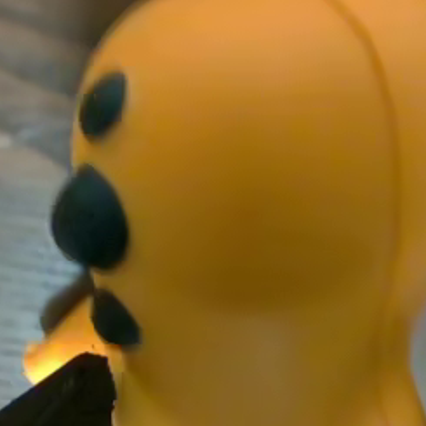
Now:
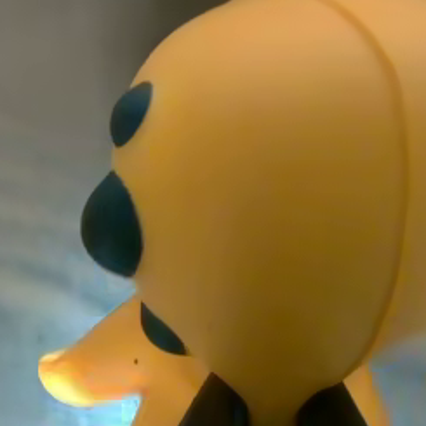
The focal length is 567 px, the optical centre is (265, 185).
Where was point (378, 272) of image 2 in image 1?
moved
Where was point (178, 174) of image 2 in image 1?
moved
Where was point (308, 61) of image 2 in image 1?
moved
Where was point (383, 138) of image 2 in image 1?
moved
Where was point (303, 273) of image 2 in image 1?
moved
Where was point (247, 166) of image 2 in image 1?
moved
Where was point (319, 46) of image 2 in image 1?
moved
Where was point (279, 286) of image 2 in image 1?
moved
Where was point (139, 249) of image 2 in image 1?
on the gripper
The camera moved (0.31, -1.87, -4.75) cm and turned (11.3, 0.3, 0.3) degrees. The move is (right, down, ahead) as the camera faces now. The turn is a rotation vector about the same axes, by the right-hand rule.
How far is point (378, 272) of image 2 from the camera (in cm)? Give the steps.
In image 1: it moved, so can't triangulate
Depth ≈ 7.0 cm
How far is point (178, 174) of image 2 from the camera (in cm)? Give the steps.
In image 1: it moved, so can't triangulate
Depth ≈ 7.2 cm
